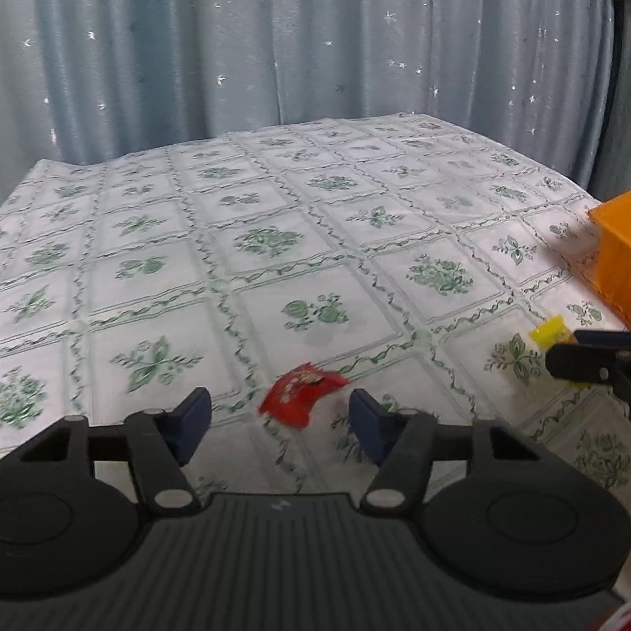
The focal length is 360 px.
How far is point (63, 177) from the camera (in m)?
0.44
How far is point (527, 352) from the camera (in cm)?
18.9
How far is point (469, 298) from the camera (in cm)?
22.6
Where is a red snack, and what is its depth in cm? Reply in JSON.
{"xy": [295, 390], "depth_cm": 17.1}
